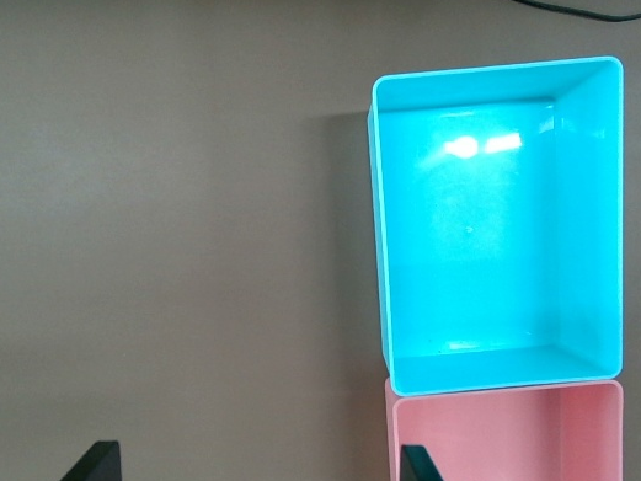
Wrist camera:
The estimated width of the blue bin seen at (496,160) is 0.25 m.
